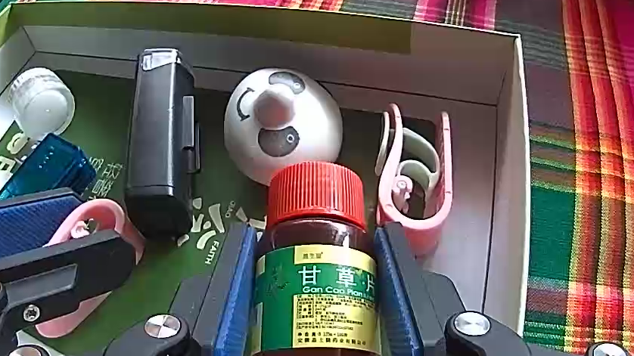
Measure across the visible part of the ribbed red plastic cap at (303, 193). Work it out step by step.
Actual span ≈ 2.5 cm
Edge pixels: (268, 193), (363, 195)
Span in pixels = √((363 − 268)² + (195 − 193)²) = 95 px
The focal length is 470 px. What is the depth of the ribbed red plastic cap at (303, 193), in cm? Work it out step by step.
Distance = focal length × actual span ÷ span in pixels = 470 × 2.5 ÷ 95 = 12.4 cm
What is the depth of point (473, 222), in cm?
13.9
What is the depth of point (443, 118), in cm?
14.6
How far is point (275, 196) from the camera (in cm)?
12.0
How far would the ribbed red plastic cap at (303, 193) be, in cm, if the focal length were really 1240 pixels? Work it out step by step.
Distance = focal length × actual span ÷ span in pixels = 1240 × 2.5 ÷ 95 = 32.6 cm
